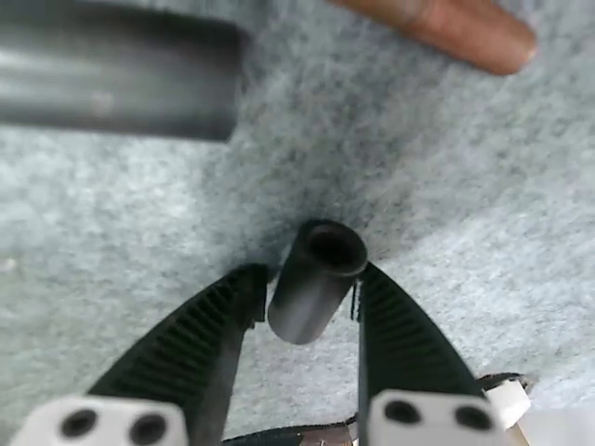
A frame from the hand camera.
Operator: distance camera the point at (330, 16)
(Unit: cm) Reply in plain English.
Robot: I'd estimate 6.8 cm.
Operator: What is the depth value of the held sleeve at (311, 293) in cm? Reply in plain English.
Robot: Around 9.8 cm.
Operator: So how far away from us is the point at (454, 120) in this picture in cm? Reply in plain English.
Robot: It's roughly 8.9 cm from the lens.
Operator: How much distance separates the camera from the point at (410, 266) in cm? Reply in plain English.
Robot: Around 12.9 cm.
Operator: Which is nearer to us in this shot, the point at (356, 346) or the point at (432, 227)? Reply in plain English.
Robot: The point at (432, 227), it seems.
